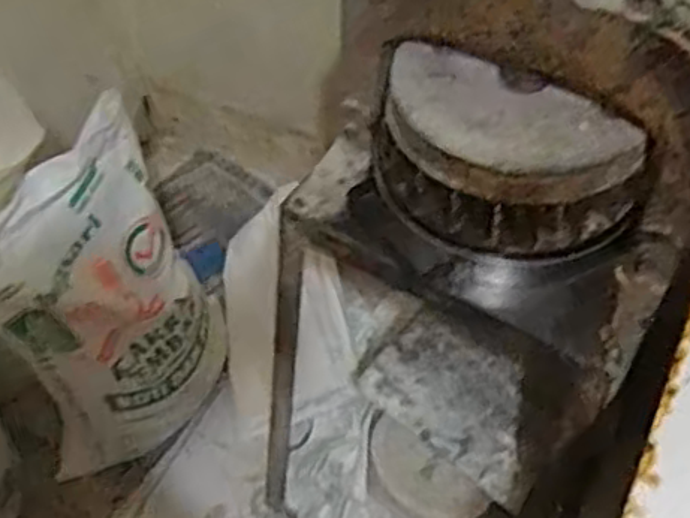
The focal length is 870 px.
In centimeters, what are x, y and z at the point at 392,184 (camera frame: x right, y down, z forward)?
(5.5, -8.6, 101.2)

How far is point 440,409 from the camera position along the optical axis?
1.310m

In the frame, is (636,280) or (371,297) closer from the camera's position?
(636,280)

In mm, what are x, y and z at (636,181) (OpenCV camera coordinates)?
(309, -82, 935)

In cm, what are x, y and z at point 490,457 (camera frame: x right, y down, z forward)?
(21.3, 29.2, 128.7)

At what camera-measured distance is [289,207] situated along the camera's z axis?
109.4 centimetres

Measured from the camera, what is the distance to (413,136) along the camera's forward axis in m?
0.931

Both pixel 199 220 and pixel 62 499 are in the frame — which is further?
pixel 199 220

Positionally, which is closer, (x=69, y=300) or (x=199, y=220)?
(x=69, y=300)

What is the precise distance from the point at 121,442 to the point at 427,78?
97.1 centimetres

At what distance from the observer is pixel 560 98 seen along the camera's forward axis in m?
0.922

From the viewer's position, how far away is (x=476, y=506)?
1493mm

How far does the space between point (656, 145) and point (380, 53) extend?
0.331 metres

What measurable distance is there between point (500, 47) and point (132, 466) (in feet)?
3.540

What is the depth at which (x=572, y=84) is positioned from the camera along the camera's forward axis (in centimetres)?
90.7

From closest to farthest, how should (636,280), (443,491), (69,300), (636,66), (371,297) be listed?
(636,66), (636,280), (69,300), (443,491), (371,297)

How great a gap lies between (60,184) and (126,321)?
22.9 cm

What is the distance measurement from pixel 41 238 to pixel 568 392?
77.9cm

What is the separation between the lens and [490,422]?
4.316 ft

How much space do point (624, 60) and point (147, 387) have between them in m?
0.952

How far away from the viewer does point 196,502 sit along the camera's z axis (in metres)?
1.600

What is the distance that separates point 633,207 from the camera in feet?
3.164

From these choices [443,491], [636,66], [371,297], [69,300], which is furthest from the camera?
[371,297]
